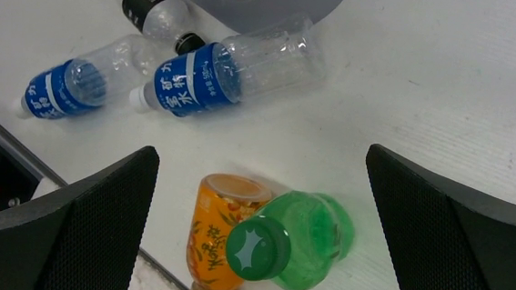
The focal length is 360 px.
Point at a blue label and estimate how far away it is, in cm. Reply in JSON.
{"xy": [188, 89], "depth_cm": 34.1}
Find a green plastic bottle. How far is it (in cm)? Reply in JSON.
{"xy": [289, 245], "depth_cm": 18.5}
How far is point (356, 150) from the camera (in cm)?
32.4
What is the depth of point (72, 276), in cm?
8.2
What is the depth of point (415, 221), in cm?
10.1
